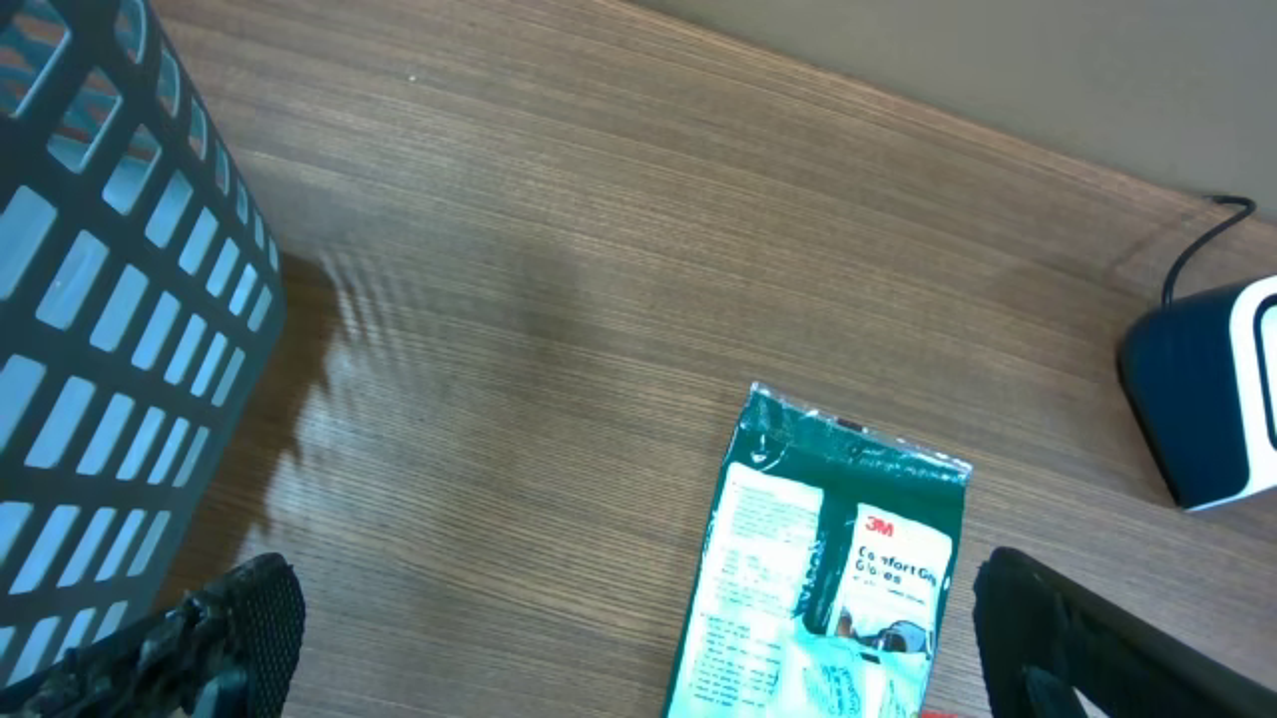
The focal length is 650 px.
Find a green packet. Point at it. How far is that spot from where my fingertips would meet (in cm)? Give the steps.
Where the fingertips would meet: pixel (633, 589), depth ~ 9.5 cm
Green packet: pixel (809, 641), depth ~ 30.3 cm
Forward = object depth - fingertip depth = 30.3 - 9.5 = 20.8 cm
Right of the fingertips ~ 8.1 cm
Down from the fingertips ~ 9.8 cm
Total distance = sqrt(forward**2 + right**2 + down**2) = sqrt(20.8**2 + 8.1**2 + 9.8**2) = 24.4 cm
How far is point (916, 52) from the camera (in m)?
0.41
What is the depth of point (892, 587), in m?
0.33
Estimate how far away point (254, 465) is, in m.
0.32
